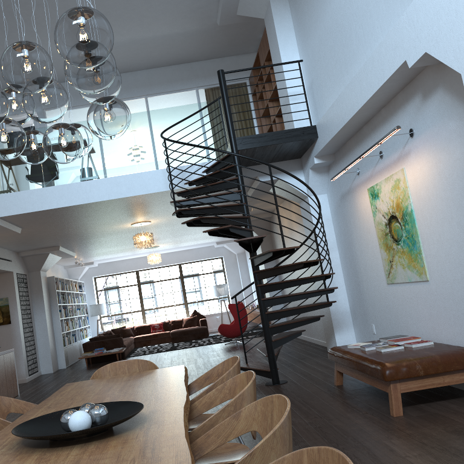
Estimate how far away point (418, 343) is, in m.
5.31
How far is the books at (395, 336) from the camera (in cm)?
597.1
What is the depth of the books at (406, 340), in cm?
565.4
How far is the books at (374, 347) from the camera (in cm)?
561.1
